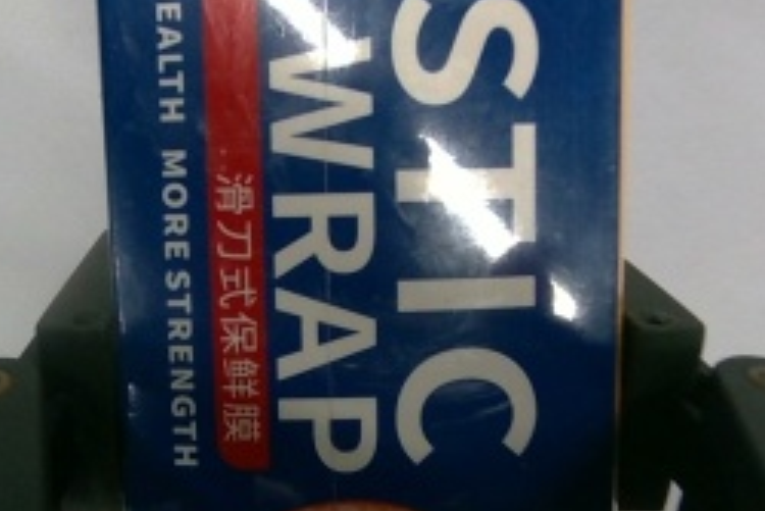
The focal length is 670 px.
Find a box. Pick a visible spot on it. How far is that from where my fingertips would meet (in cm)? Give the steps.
Where the fingertips would meet: pixel (357, 280), depth ≈ 11.2 cm
Box: pixel (362, 22), depth ≈ 6.7 cm
Forward = object depth - fingertip depth = 6.7 - 11.2 = -4.5 cm
Right of the fingertips ≈ -0.3 cm
Down from the fingertips ≈ -2.9 cm
Total distance = √(forward² + right² + down²) = √((-4.5)² + (-0.3)² + (-2.9)²) = 5.4 cm
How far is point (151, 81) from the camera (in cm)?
6.8
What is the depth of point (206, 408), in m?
0.07
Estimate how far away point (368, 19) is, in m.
0.07
